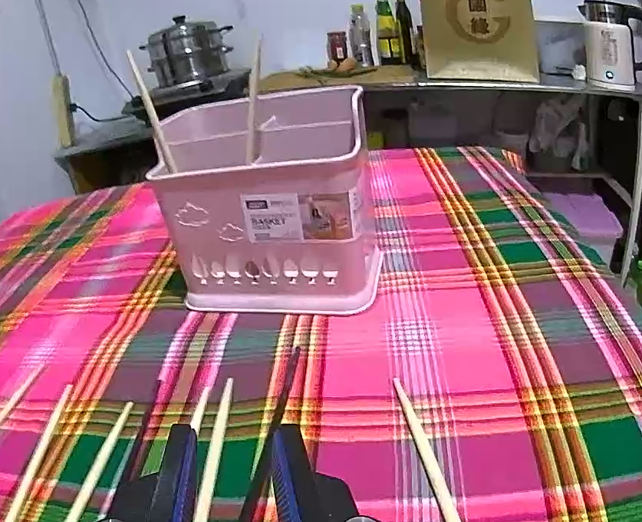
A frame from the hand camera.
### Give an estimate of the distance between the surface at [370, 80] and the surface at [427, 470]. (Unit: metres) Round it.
1.09

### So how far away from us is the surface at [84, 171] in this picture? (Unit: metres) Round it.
1.38

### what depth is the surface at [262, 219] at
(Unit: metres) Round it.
0.31

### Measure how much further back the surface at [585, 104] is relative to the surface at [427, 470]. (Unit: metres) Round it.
1.12

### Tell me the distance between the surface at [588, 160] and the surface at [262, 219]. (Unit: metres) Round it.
1.50

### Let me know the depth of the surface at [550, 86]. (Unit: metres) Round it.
1.04

